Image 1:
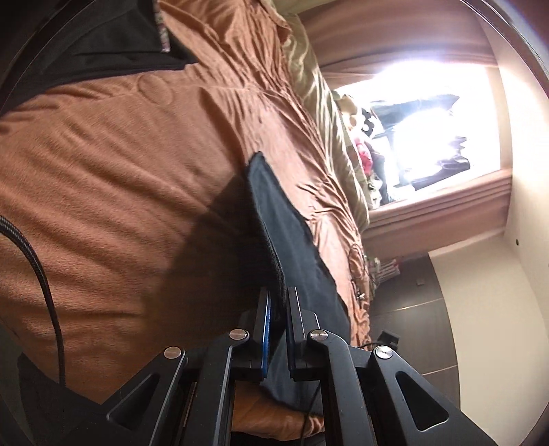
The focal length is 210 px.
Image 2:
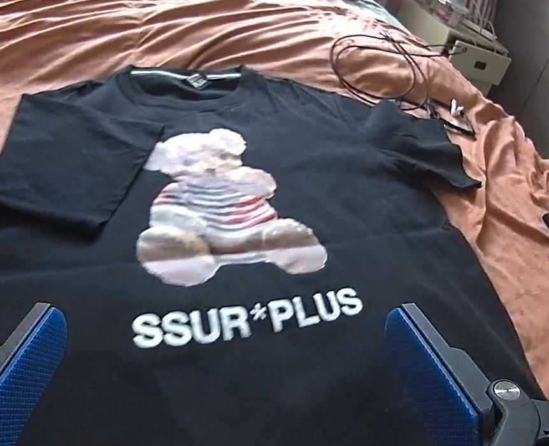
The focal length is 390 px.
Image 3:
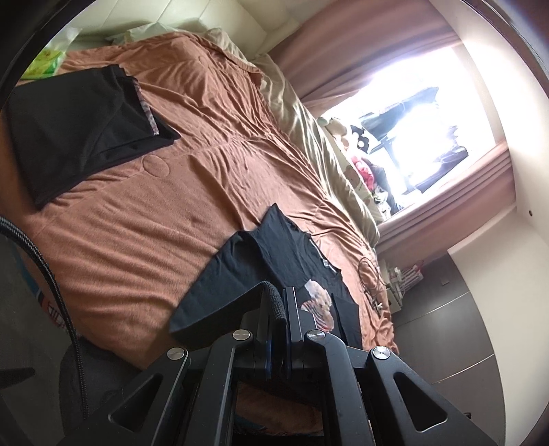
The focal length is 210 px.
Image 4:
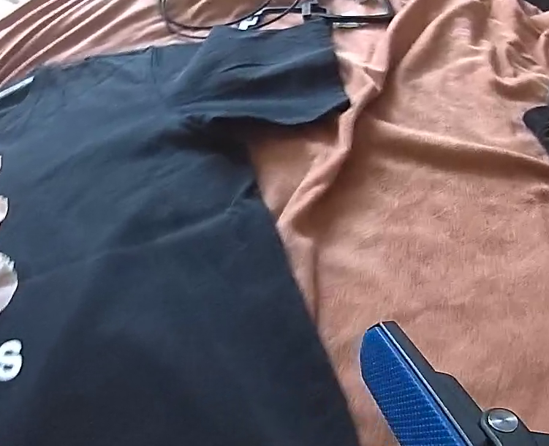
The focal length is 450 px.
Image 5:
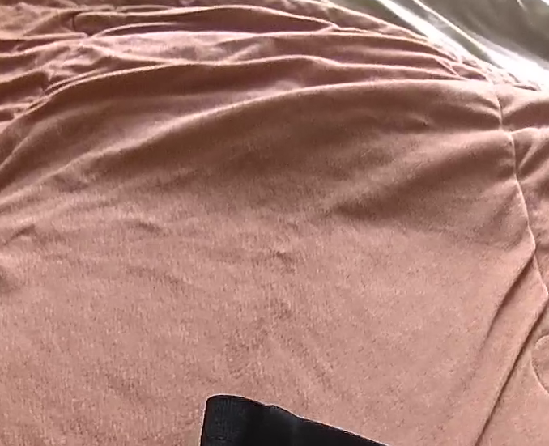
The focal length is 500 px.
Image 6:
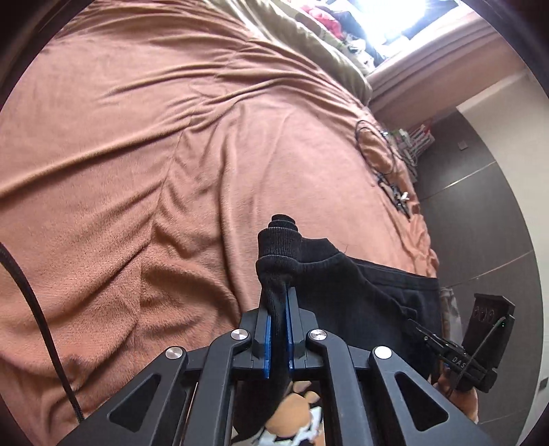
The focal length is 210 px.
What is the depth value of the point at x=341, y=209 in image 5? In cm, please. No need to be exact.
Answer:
Around 32 cm
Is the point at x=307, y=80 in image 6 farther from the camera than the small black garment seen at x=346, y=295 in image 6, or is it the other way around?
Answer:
The point at x=307, y=80 in image 6
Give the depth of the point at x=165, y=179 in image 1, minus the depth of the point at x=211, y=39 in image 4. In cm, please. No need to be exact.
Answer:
-32 cm
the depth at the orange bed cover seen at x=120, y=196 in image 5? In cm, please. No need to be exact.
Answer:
Around 30 cm
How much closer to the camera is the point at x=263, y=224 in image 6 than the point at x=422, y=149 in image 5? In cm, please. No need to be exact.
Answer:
17 cm
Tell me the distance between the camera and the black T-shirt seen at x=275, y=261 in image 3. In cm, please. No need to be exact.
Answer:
Around 46 cm
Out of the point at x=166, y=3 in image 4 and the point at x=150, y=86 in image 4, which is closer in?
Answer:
The point at x=150, y=86 in image 4
